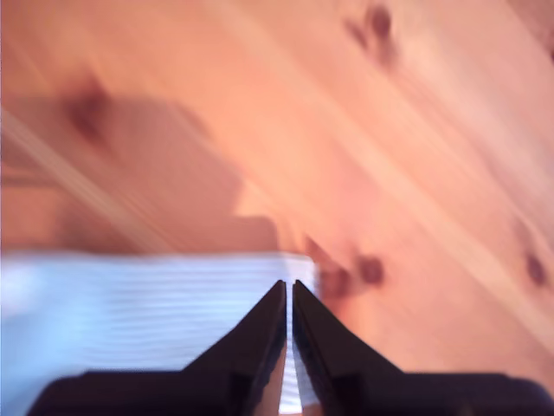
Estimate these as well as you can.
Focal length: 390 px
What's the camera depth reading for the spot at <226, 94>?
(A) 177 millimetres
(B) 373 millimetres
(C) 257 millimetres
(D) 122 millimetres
(A)

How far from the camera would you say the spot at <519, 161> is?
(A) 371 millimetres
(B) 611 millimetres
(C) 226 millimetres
(C)

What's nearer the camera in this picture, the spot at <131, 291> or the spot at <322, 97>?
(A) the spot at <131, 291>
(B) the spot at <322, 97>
(A)

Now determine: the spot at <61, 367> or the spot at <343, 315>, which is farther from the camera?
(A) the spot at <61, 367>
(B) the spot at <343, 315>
(B)

